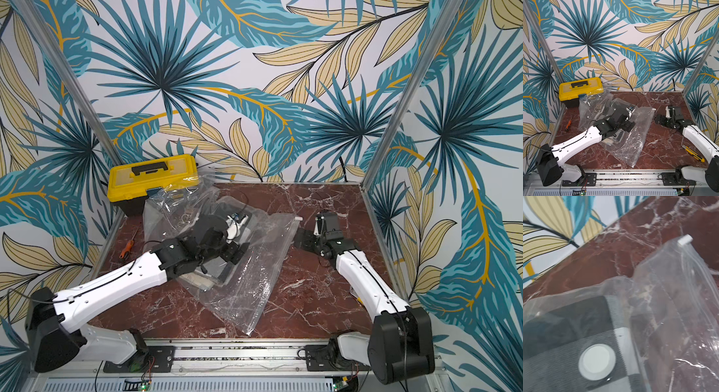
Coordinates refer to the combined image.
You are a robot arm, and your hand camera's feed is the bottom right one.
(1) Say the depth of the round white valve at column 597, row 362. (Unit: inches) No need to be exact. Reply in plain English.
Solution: The round white valve at column 597, row 362 lies at roughly 10 in from the camera.
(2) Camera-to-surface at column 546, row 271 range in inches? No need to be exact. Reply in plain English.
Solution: From where the picture was taken, the surface at column 546, row 271 is about 22 in away.
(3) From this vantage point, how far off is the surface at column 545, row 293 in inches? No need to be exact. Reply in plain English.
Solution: From the viewpoint of this photo, the surface at column 545, row 293 is 19 in away.
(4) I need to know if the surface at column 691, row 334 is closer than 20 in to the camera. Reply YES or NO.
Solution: YES.
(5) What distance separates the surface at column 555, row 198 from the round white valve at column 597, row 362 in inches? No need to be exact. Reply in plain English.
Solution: Going straight from the surface at column 555, row 198 to the round white valve at column 597, row 362 covers 16 in.
